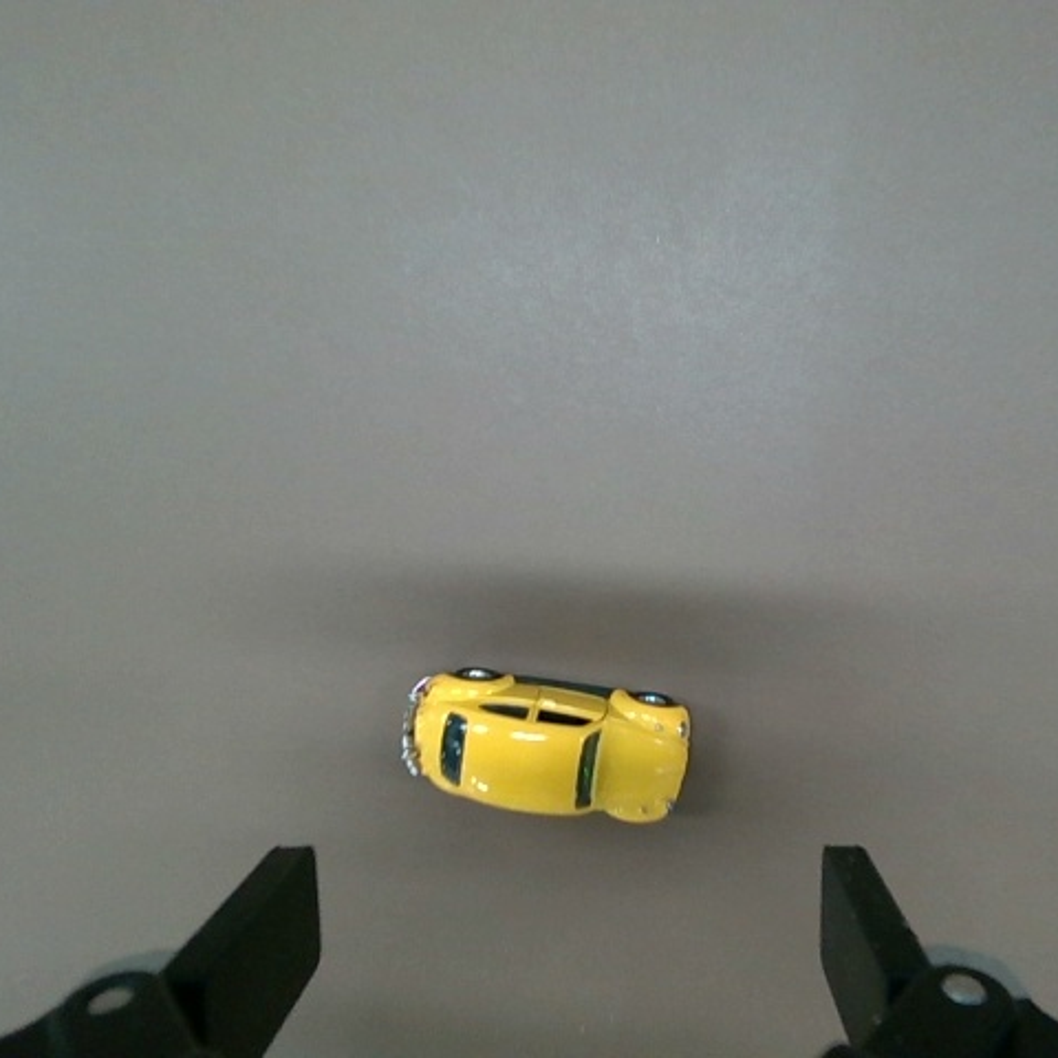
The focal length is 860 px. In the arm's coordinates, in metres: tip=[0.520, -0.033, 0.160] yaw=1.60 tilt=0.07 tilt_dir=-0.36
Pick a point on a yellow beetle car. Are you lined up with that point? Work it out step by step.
Yellow beetle car: at (523, 743)
Where the gripper would land: (612, 629)
Offset right in the picture ~ -0.031 m
Offset up in the picture ~ -0.032 m
Picture right, in the arm's axes = (cos(yaw), sin(yaw)) = (cos(1.60), sin(1.60)) = (-0.029, 1.000)
Picture up, in the arm's axes = (-sin(yaw), cos(yaw)) = (-1.000, -0.029)
Move = offset right * picture right + offset up * picture up = -0.031 * (-0.029, 1.000) + (-0.032) * (-1.000, -0.029) = (0.033, -0.030) m
Goal = tip + move = (0.520, -0.033) + (0.033, -0.030) = (0.553, -0.063) m
Length of the move = sqrt(0.033**2 + (-0.030)**2) = 0.045 m
Lined up (within 0.02 m)? 0.045 >= 0.02, so no
